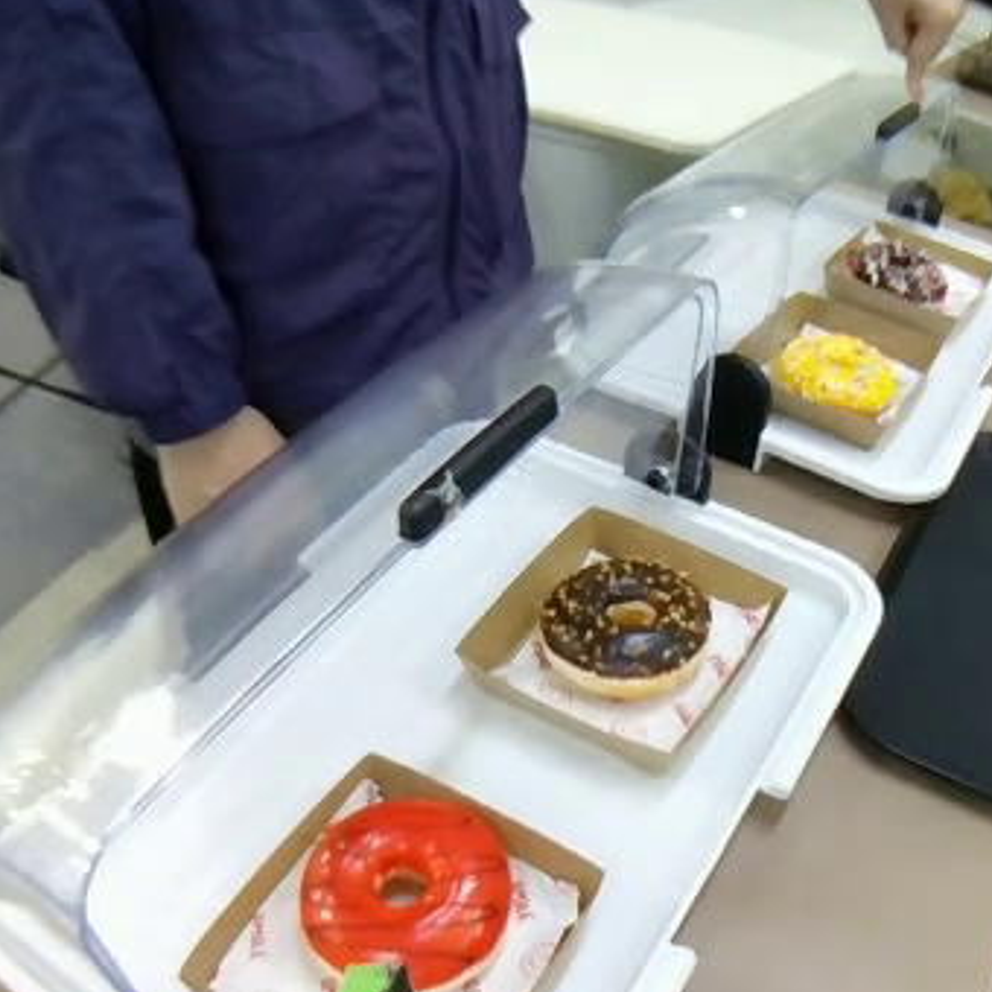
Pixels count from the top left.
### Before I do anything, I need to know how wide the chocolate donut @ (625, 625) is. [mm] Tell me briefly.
The chocolate donut @ (625, 625) measures 89 millimetres across.

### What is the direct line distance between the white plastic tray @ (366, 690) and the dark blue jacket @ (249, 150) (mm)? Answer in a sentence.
A straight line from the white plastic tray @ (366, 690) to the dark blue jacket @ (249, 150) would be 337 millimetres long.

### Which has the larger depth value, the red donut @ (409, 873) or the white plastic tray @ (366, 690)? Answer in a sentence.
Of the red donut @ (409, 873) and the white plastic tray @ (366, 690), the more distant from the viewpoint is the white plastic tray.

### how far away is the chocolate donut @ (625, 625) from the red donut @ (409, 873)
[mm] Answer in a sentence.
The distance from the red donut @ (409, 873) to the chocolate donut @ (625, 625) is 187 millimetres.

